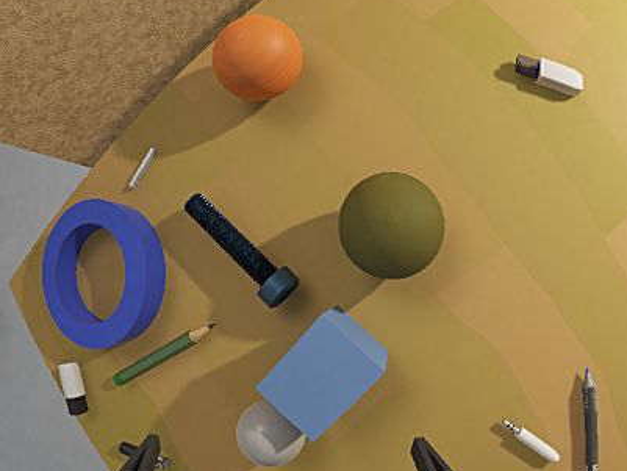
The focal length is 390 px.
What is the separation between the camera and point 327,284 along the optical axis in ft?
0.79

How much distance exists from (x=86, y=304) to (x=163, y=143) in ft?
0.48

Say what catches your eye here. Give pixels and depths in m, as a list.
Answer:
- bolt (243, 252): 0.233 m
- pencil (161, 355): 0.250 m
- ball (268, 435): 0.198 m
- block (324, 373): 0.184 m
- plug (532, 442): 0.195 m
- battery (130, 448): 0.252 m

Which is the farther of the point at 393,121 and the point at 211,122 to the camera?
the point at 211,122

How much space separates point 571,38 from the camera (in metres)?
0.22

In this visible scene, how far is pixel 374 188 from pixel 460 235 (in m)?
0.07

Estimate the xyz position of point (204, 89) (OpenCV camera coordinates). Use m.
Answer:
(-0.078, -0.109, 0.270)

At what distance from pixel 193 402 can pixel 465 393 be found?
0.607 ft

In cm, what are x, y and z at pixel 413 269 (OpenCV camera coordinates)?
(5.0, 1.6, 19.1)

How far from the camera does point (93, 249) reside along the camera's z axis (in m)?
0.28

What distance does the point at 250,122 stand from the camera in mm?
260

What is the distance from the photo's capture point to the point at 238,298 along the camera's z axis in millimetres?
251

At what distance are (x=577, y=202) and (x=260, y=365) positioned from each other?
0.23m

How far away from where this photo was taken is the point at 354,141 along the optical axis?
24.4 cm

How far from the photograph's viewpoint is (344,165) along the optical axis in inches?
9.59

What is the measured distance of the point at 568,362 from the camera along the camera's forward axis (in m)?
0.20
